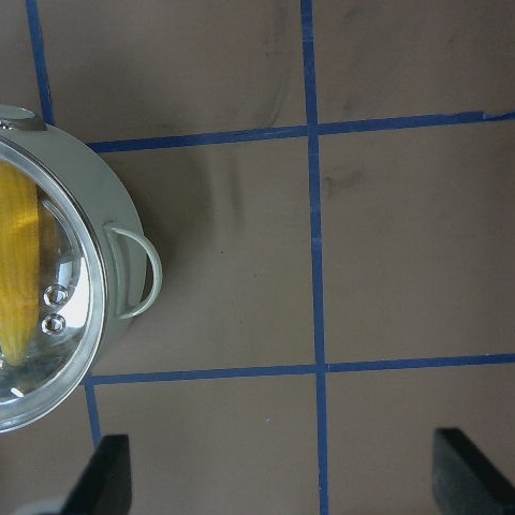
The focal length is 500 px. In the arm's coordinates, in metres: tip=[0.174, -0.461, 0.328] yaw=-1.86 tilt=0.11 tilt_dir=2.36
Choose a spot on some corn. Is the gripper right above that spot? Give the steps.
Corn: at (8, 258)
Where the gripper would land: (271, 253)
Gap right in the image ≈ -0.211 m
Gap up in the image ≈ 0.015 m
Image right, in the arm's axes = (cos(yaw), sin(yaw)) = (cos(-1.86), sin(-1.86)) = (-0.285, -0.958)
Image up, in the arm's axes = (-sin(yaw), cos(yaw)) = (0.958, -0.285)
Move = gap right × image right + gap up × image up = -0.211 × (-0.285, -0.958) + 0.015 × (0.958, -0.285) = (0.075, 0.198) m
Target = tip + move = (0.174, -0.461) + (0.075, 0.198) = (0.249, -0.263) m
Distance to move = √(0.075² + 0.198²) = 0.212 m
Lined up (within 0.02 m)? 0.212 ≥ 0.02, so no
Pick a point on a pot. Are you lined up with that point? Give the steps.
Pot: at (105, 203)
Where the gripper would land: (271, 253)
Gap right in the image ≈ -0.128 m
Gap up in the image ≈ 0.059 m
Image right, in the arm's axes = (cos(yaw), sin(yaw)) = (cos(-1.86), sin(-1.86)) = (-0.285, -0.958)
Image up, in the arm's axes = (-sin(yaw), cos(yaw)) = (0.958, -0.285)
Move = gap right × image right + gap up × image up = -0.128 × (-0.285, -0.958) + 0.059 × (0.958, -0.285) = (0.093, 0.106) m
Target = tip + move = (0.174, -0.461) + (0.093, 0.106) = (0.267, -0.355) m
Distance to move = √(0.093² + 0.106²) = 0.141 m
Lined up (within 0.02 m)? 0.141 ≥ 0.02, so no
